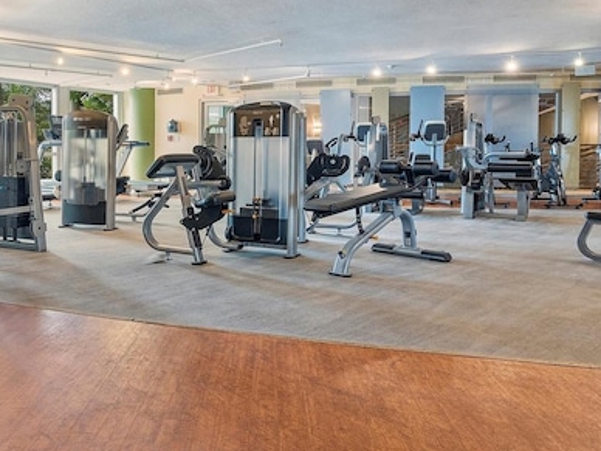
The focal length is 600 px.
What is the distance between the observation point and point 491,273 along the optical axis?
5025mm

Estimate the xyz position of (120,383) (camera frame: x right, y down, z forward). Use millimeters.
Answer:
(-713, 625, 2308)

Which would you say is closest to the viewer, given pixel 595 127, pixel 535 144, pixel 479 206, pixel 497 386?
pixel 497 386

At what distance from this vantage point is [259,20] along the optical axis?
8.07 meters

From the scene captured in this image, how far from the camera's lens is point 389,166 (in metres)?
6.61

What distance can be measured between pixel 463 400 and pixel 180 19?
689 centimetres

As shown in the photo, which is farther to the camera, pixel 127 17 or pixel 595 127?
pixel 595 127

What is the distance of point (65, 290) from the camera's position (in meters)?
3.92

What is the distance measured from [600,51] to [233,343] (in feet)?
33.8

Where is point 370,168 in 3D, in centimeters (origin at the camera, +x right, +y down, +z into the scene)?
(96, -80, 850)

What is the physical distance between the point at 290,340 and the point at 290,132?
3.00 m

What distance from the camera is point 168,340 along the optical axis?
2.90m

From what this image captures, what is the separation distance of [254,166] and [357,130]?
223 inches

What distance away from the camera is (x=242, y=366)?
258 centimetres

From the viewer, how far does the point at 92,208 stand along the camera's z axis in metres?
7.34

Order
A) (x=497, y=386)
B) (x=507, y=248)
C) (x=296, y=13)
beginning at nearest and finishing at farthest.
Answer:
(x=497, y=386), (x=507, y=248), (x=296, y=13)

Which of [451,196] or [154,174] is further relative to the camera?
[451,196]

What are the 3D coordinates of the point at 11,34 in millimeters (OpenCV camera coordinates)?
(-4297, -2841, 8523)

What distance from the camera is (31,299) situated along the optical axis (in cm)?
364

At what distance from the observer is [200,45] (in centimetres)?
969

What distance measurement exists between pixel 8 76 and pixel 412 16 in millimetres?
8542

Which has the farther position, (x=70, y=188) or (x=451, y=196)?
(x=451, y=196)

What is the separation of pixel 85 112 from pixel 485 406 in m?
6.24
